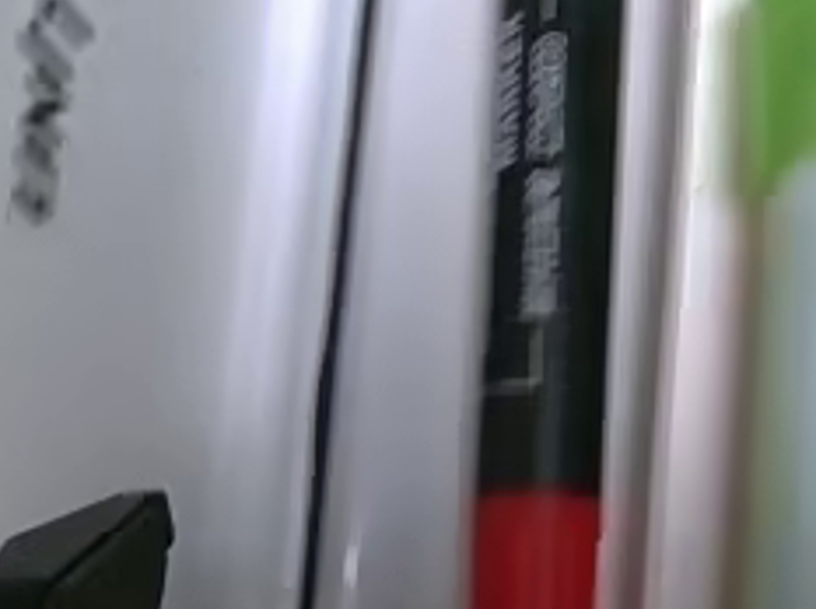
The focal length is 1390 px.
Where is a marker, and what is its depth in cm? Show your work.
Location: (555, 124)
Edge pixels: (491, 293), (606, 298)
Apparent span = sqrt((606 - 491)**2 + (298 - 293)**2) = 115 px
Real span ~ 1.6 cm
Depth = focal length * real span / apparent span = 1390 * 1.6 / 115 = 19.3 cm
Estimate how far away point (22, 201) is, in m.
0.146
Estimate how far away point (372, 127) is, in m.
0.203
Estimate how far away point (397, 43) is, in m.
0.205
